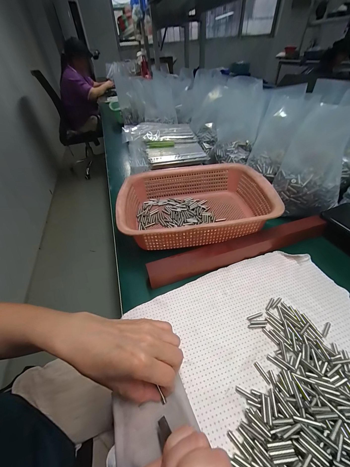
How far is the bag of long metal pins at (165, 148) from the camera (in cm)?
52.2
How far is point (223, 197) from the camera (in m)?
0.369
